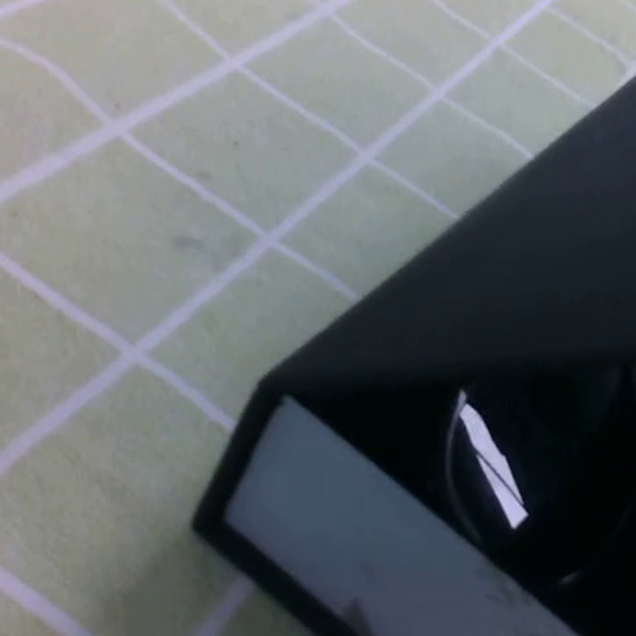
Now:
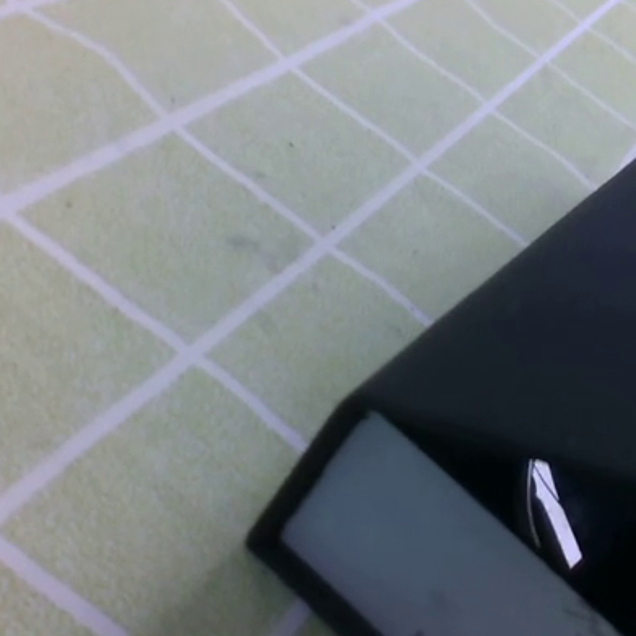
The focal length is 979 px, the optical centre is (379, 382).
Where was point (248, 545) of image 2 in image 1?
[193, 528]
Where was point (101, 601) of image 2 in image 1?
[47, 588]
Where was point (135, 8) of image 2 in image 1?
[81, 18]
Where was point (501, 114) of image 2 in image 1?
[451, 100]
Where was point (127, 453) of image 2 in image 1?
[72, 449]
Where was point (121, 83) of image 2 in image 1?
[66, 93]
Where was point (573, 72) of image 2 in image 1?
[526, 53]
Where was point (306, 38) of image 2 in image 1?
[253, 36]
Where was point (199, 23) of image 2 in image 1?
[145, 29]
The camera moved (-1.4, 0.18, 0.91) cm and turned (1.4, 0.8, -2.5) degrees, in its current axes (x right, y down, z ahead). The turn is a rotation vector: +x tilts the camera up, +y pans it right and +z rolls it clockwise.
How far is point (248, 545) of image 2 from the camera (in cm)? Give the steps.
Match in image 1: (193, 528)
Lens distortion: small
Without the rotation = (193, 528) rotated by (-1.4, -0.8, 2.5) degrees = (171, 544)
Shift in x = 171 − 248 = -77 px
Pixels from centre = 171 − 379 = -208 px
Depth = (focal length × move right − pixels from centre × move ahead) ÷ shift = (979 × (-1.4) − (-208) × 0.91) ÷ (-77) = (-1370.6 − (-189.28)) ÷ (-77) = -1181.32 ÷ (-77) = 15.3 cm
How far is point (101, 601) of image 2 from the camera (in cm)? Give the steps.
Match in image 1: (47, 588)
Lens distortion: small
Without the rotation = (47, 588) rotated by (-1.4, -0.8, 2.5) degrees = (21, 599)
Shift in x = 21 − 101 = -80 px
Pixels from centre = 21 − 379 = -358 px
Depth = (focal length × move right − pixels from centre × move ahead) ÷ shift = (979 × (-1.4) − (-358) × 0.91) ÷ (-80) = (-1370.6 − (-325.78)) ÷ (-80) = -1044.82 ÷ (-80) = 13.1 cm
